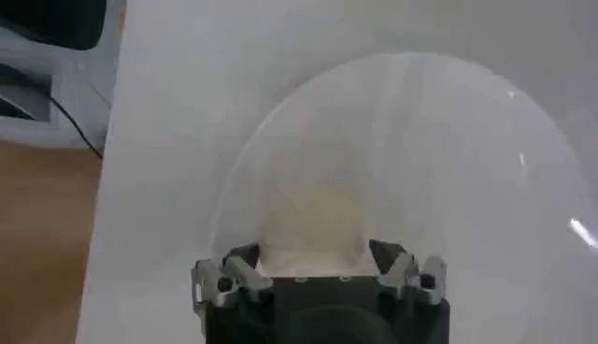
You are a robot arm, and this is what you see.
The actual distance between the spot at pixel column 181, row 71 and the pale baozi located at column 310, row 220 is close to 15 cm.
The actual distance between the spot at pixel column 334, row 229 and the spot at pixel column 18, row 32 is close to 80 cm.
The actual distance between the spot at pixel column 285, row 137 and the spot at pixel column 326, row 165 is close to 4 cm.
